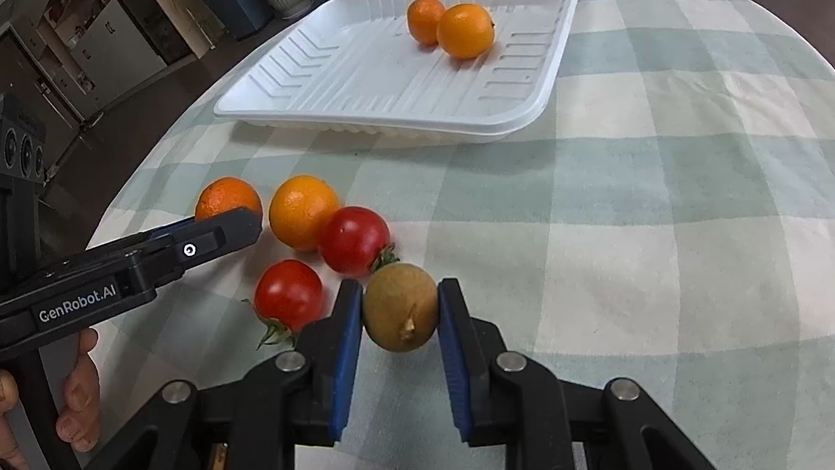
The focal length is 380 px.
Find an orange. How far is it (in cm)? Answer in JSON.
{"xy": [303, 211], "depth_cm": 17.7}
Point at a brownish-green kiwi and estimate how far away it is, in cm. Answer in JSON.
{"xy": [400, 307], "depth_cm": 10.8}
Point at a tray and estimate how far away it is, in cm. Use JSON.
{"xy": [335, 73], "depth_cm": 31.8}
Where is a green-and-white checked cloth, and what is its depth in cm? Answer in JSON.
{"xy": [677, 229], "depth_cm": 12.2}
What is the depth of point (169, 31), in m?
2.600
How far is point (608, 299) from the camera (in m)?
0.120
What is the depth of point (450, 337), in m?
0.093
